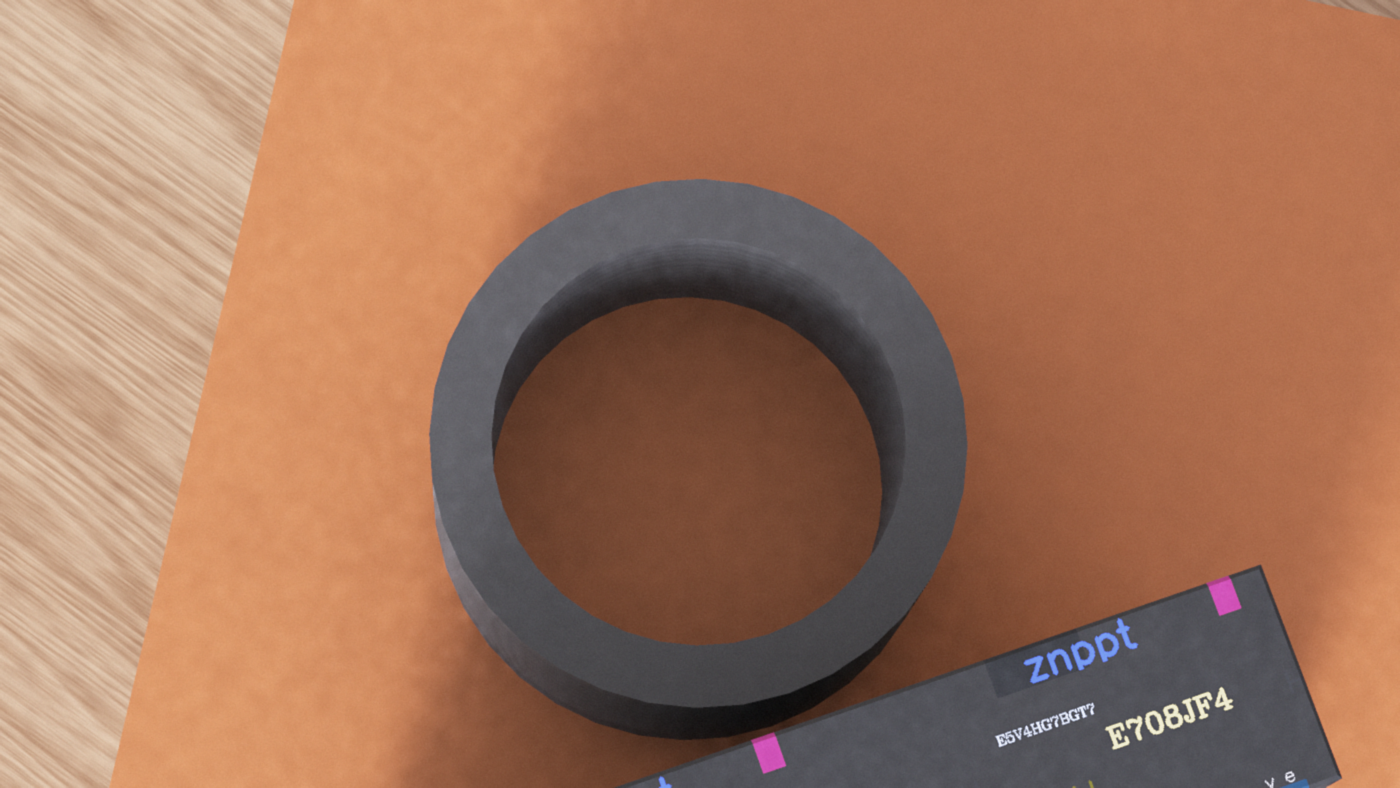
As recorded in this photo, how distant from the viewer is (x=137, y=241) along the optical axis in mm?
1271

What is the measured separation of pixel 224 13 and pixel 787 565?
0.538m

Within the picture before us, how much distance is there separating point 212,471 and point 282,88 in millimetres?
78

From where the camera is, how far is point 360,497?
31.39 inches

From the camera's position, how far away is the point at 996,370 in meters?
0.808

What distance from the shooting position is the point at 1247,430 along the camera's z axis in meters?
0.808

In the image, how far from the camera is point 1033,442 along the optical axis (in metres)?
0.806

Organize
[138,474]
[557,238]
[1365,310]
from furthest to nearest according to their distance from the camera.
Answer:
[138,474] > [1365,310] > [557,238]

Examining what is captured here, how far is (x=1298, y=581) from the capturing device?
80.3 cm

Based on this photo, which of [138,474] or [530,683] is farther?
[138,474]

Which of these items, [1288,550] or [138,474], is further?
[138,474]

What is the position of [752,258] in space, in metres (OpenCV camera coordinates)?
(0.010, -0.025, 0.770)

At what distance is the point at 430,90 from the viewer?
32.07 inches

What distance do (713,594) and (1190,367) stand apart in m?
0.105

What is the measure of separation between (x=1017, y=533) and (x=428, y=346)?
0.121 m

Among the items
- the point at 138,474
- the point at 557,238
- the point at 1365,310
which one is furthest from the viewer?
the point at 138,474

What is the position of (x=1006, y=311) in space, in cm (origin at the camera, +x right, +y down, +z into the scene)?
(6.0, -1.6, 81.1)

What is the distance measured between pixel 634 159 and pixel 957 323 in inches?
2.82

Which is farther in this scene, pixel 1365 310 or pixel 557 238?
pixel 1365 310

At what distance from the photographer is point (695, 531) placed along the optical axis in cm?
79.9

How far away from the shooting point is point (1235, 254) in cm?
81.6

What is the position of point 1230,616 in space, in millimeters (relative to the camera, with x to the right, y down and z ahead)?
(92, 39, 713)

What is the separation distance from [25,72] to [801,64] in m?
0.516
